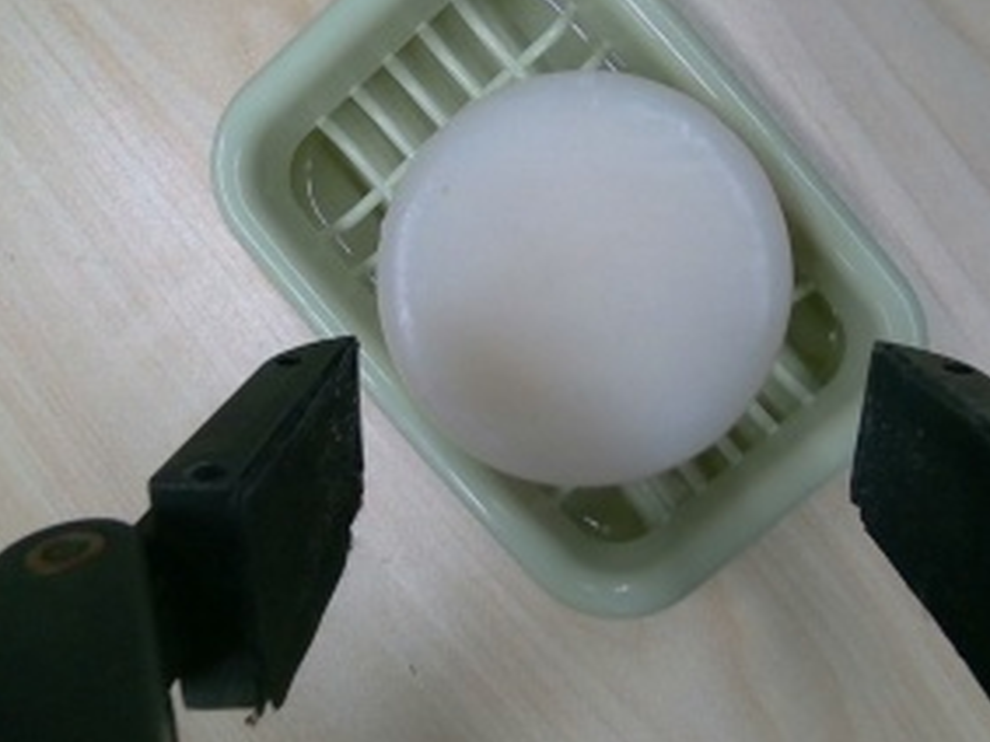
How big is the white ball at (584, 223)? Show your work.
Actual size ≈ 6.4 cm
Opposite edges: (584, 75), (584, 484)
Size in pixels = 484 - 75 = 409 px
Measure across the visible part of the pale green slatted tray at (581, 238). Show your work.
Actual size ≈ 8.4 cm
Opposite edges: (386, 410), (743, 96)
Size in pixels = √((743 - 386)² + (410 - 96)²) = 475 px
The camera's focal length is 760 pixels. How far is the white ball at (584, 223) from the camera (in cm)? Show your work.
Depth = focal length × actual size / size in pixels = 760 × 6.4 / 409 = 11.9 cm
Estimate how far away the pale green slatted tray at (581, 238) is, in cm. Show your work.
Depth = focal length × actual size / size in pixels = 760 × 8.4 / 475 = 13.4 cm
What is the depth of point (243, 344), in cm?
17.3
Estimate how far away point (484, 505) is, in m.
0.14
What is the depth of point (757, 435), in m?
0.15
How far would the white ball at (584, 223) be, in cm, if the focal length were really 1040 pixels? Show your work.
Depth = focal length × actual size / size in pixels = 1040 × 6.4 / 409 = 16.3 cm
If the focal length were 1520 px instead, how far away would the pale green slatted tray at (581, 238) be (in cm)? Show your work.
Depth = focal length × actual size / size in pixels = 1520 × 8.4 / 475 = 26.9 cm
